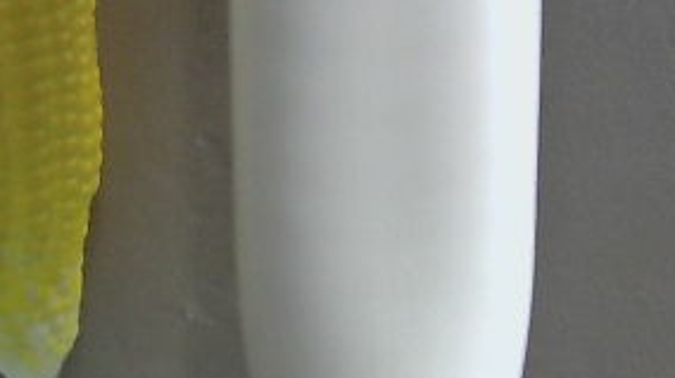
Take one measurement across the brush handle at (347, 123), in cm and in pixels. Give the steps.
Real span ≈ 3.0 cm
Opposite edges: (236, 123), (535, 123)
Span in the image = 535 - 236 = 299 px
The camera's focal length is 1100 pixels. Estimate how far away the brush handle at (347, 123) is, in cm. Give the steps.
Distance = focal length * real span / span in the image = 1100 * 3.0 / 299 = 11.0 cm
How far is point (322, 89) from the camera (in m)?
0.104
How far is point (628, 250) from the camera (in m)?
0.224
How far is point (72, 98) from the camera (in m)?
0.196
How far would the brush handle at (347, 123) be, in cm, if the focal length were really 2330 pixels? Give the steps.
Distance = focal length * real span / span in the image = 2330 * 3.0 / 299 = 23.4 cm
